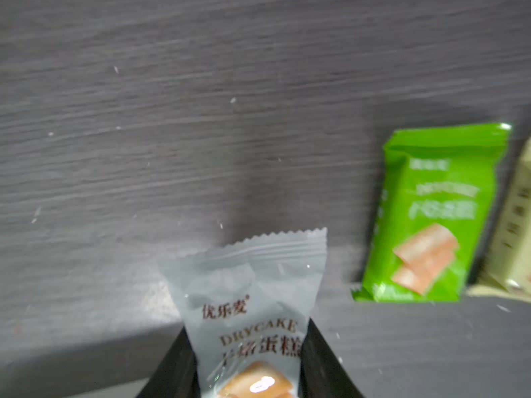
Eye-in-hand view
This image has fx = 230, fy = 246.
Next: overall length of the green cookie packet at x=438, y=192. In centimeters, please. Digits only.
=> 7.7
